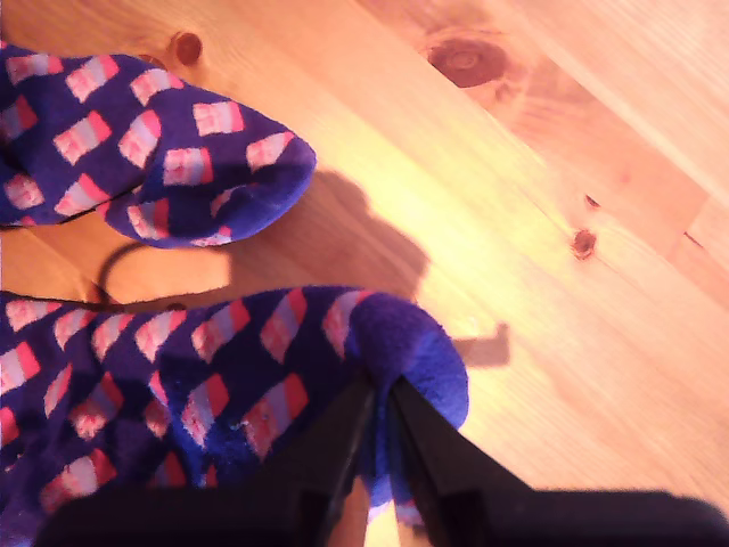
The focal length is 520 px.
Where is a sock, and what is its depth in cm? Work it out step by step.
Position in the image: (180, 165)
Opposite edges: (138, 239), (162, 69)
Size in the image = sqrt((162 - 138)**2 + (239 - 69)**2) = 172 px
Real size ~ 7.2 cm
Depth = focal length * real size / size in the image = 520 * 7.2 / 172 = 21.8 cm
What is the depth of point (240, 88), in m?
0.25
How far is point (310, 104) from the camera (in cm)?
25.7
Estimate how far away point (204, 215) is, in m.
0.21
